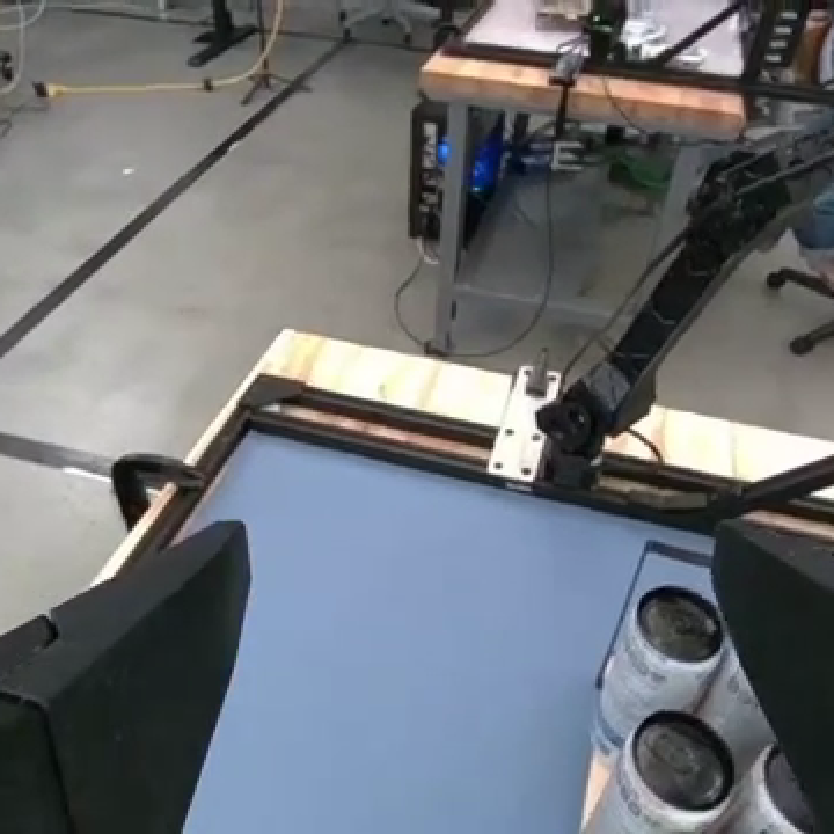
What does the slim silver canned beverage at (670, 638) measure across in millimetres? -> 55
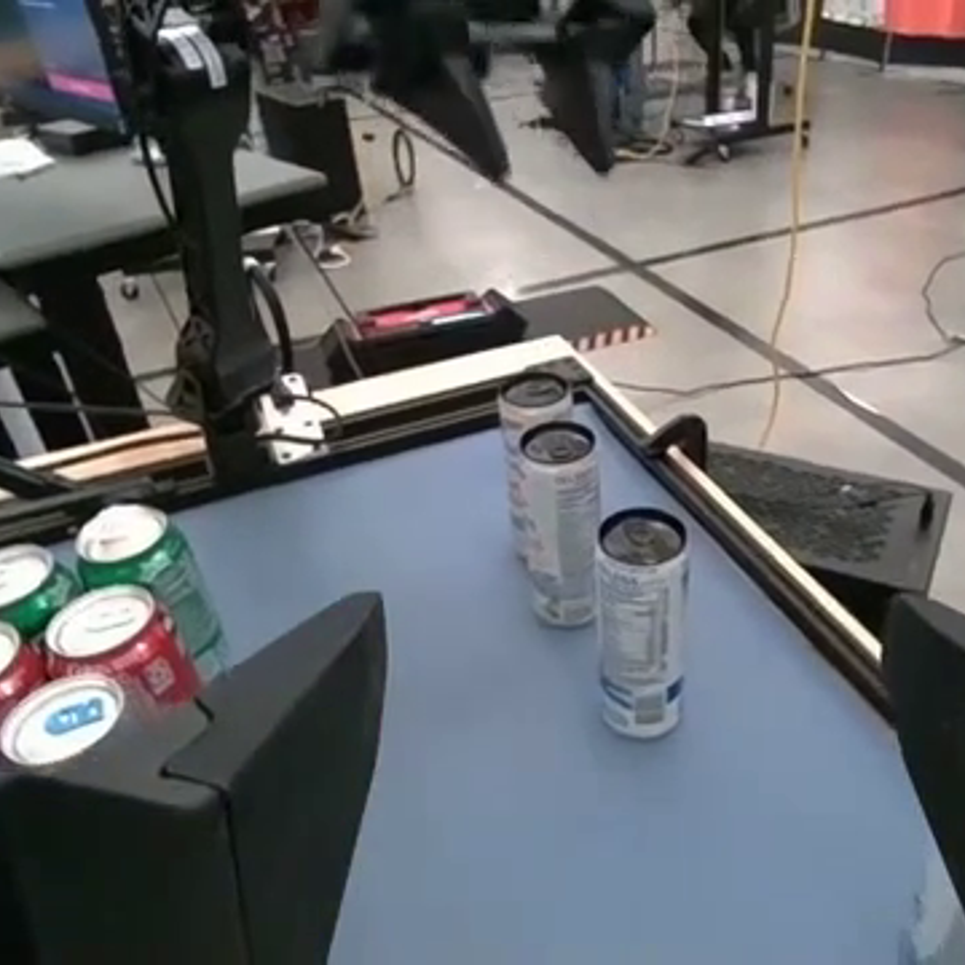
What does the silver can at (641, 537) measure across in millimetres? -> 51
